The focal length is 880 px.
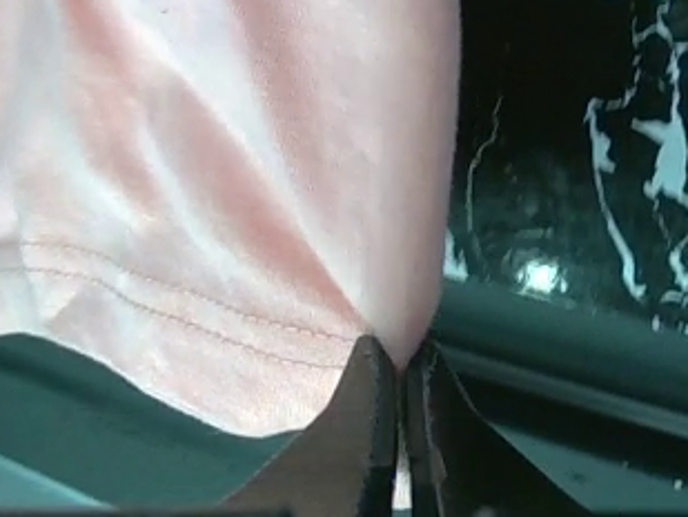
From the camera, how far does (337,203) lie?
15.8 centimetres

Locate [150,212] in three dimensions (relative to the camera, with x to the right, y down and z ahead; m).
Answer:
(-0.042, -0.010, 0.194)

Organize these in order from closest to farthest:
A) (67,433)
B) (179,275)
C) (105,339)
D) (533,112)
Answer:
(533,112) → (179,275) → (105,339) → (67,433)

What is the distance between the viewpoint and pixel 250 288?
0.182 metres

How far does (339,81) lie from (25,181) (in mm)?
102

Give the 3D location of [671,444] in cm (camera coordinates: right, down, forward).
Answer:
(7.5, 4.2, 19.4)

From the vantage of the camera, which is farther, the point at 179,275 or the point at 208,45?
the point at 179,275

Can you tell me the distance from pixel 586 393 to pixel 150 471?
186 mm

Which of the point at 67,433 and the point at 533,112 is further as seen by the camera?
the point at 67,433

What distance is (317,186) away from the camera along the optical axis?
6.31 inches

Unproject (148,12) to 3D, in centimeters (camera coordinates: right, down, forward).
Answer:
(-3.8, -4.8, 17.2)

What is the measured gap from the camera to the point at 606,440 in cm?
20.2

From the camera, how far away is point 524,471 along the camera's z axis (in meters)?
0.090

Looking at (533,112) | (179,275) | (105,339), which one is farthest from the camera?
(105,339)

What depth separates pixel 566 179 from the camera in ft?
0.544

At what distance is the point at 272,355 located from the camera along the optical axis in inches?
7.20

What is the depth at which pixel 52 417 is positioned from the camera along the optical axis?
1.129 feet

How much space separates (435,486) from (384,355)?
51 millimetres

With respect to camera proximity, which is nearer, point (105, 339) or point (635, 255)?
point (635, 255)

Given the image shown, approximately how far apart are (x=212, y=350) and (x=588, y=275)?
0.082m

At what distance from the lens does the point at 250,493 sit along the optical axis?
0.087 m

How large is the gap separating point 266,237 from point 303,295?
0.045ft

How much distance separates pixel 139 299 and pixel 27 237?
0.131 feet
